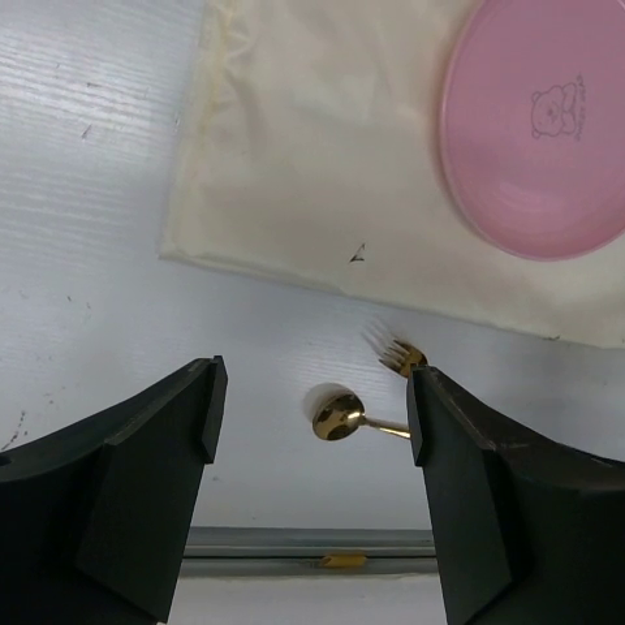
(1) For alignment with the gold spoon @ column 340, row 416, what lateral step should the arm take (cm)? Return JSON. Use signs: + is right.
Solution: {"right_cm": 1.0}
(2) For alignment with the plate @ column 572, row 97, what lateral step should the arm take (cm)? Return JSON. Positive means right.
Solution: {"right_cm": 16.8}
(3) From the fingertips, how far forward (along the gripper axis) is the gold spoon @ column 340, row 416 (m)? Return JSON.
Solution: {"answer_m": 0.101}
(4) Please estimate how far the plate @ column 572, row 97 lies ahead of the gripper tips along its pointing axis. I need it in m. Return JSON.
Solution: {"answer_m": 0.258}
